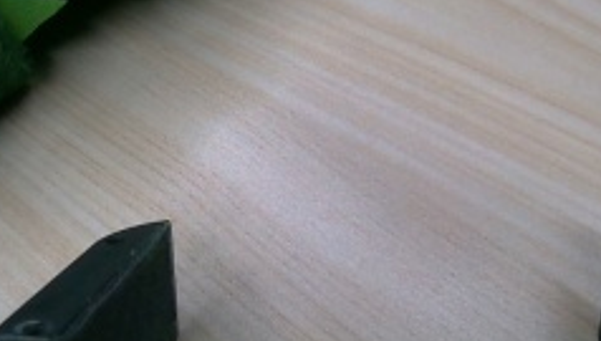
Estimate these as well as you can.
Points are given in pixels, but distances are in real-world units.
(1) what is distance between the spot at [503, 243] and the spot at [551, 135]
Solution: 31 millimeters
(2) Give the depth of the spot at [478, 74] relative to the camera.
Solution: 134 millimeters
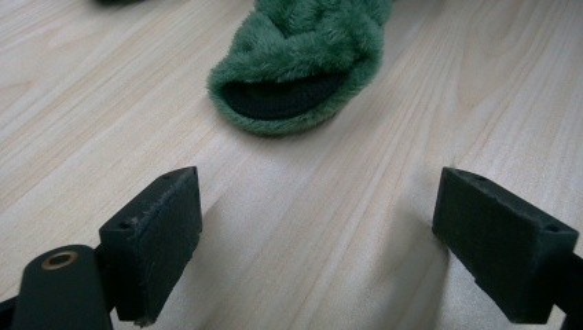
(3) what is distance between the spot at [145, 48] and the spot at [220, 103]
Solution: 62 millimeters
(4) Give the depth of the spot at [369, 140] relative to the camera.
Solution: 120 millimeters
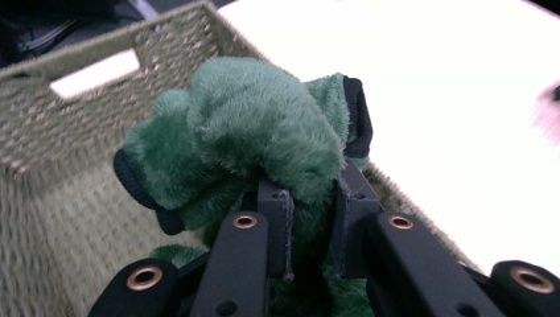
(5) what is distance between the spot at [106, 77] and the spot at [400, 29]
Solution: 448 millimeters
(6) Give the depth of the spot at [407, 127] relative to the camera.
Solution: 366 millimeters
